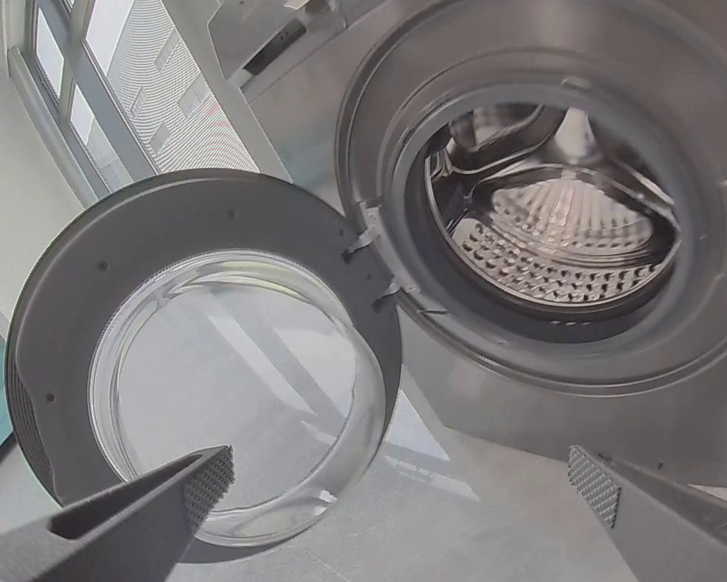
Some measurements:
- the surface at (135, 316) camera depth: 0.301 m
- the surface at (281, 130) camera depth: 0.424 m
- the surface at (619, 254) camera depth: 0.509 m
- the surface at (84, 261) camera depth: 0.273 m
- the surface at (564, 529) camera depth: 0.470 m
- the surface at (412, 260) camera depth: 0.447 m
